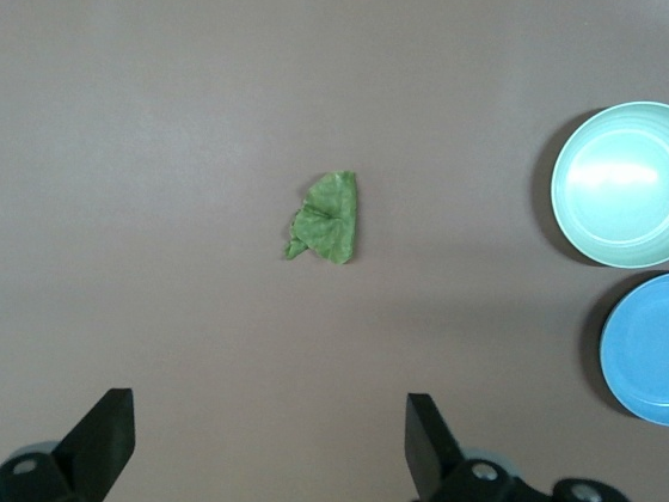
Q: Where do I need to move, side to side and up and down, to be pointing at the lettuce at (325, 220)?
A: 4.1cm right, 5.1cm up.
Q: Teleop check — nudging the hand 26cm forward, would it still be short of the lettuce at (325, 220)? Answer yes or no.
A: Yes.
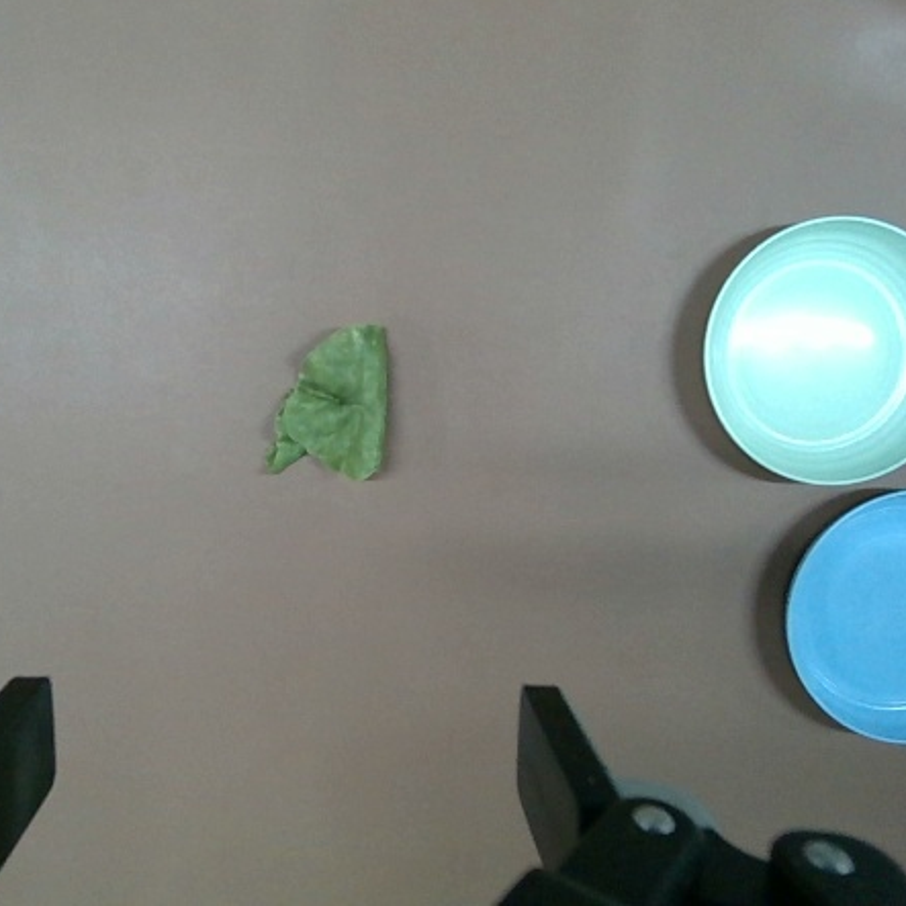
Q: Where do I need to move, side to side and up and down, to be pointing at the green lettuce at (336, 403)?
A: 0.8cm right, 4.0cm up.
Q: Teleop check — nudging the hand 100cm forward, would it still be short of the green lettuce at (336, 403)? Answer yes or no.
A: No.
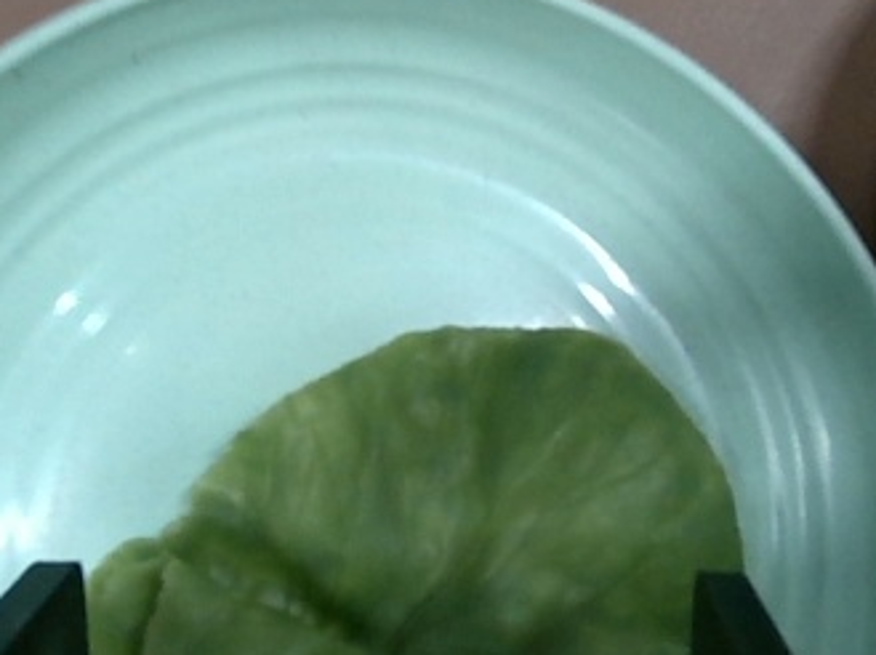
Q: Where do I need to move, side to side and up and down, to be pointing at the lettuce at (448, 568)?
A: 0.9cm right, 0.4cm up.
